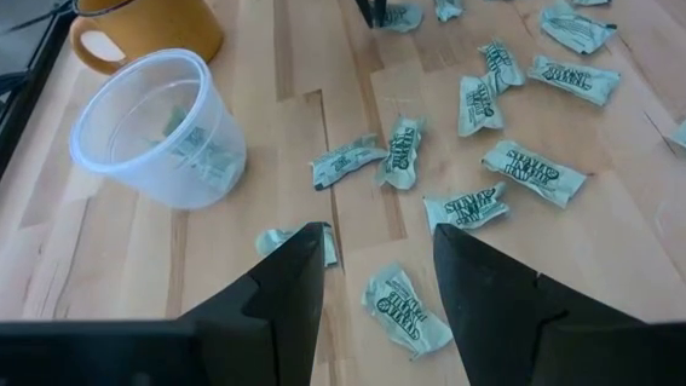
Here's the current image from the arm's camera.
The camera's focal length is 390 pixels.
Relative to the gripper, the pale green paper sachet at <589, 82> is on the right.
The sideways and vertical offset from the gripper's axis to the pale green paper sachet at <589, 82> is 15.5 cm right and 2.2 cm up.
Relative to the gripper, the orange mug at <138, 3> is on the left.
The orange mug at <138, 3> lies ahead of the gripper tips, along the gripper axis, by 26.9 cm.
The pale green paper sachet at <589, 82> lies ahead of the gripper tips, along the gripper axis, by 17.2 cm.
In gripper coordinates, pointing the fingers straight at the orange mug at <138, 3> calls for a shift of 19.0 cm left and 7.8 cm up.
